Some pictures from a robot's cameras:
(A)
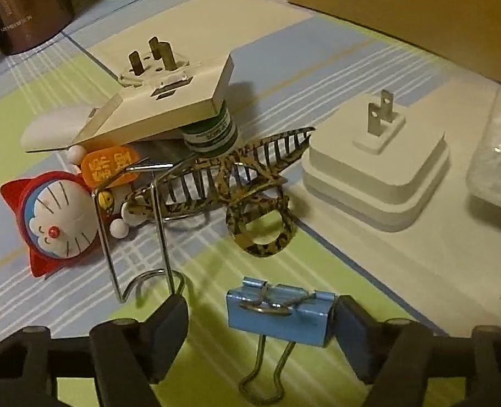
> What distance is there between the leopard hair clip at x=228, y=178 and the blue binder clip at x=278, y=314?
77 mm.
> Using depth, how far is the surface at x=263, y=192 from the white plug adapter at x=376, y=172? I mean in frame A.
59 mm.
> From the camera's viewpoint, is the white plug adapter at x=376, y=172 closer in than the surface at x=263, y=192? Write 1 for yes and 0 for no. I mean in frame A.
1
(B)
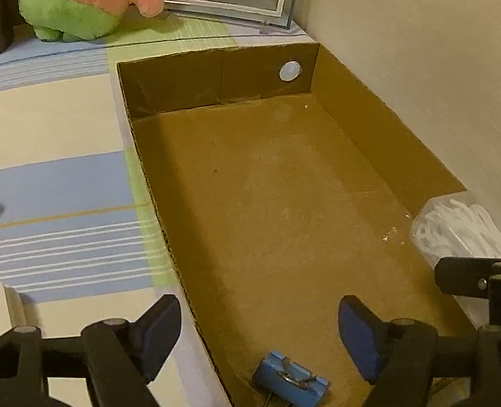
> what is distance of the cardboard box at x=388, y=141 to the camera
348 mm.
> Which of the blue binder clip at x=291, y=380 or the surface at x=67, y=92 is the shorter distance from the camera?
The blue binder clip at x=291, y=380.
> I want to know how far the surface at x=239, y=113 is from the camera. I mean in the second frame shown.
413 mm.
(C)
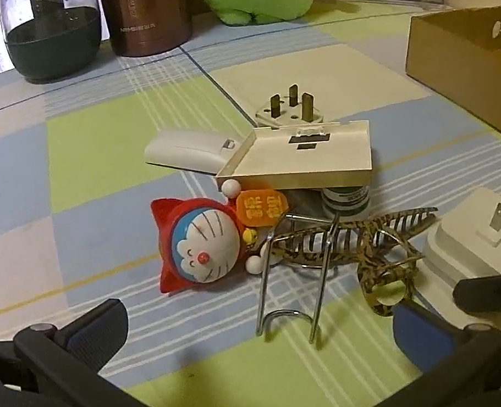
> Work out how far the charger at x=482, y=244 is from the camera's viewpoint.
195 mm.
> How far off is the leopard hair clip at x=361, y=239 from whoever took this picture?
225 mm.
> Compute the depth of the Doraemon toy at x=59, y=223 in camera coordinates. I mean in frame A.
177 mm.
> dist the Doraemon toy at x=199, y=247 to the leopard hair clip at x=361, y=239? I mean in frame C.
91 mm.
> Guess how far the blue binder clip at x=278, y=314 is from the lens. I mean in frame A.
154 mm.
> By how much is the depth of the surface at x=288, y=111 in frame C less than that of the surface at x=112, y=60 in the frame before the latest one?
154 mm.
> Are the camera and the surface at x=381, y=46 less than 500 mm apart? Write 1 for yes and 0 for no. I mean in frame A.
1
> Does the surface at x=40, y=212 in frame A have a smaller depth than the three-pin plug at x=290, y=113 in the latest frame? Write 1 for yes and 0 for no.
1
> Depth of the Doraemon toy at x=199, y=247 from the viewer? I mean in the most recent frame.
198 mm.
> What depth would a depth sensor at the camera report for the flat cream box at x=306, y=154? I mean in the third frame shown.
258 mm.
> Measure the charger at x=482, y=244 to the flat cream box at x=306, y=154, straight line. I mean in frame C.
122 mm.
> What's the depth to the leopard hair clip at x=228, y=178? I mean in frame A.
203 mm.
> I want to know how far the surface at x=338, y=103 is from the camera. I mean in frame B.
407 mm.
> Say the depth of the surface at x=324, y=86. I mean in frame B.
423 mm.
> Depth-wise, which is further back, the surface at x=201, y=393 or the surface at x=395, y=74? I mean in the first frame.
The surface at x=395, y=74.
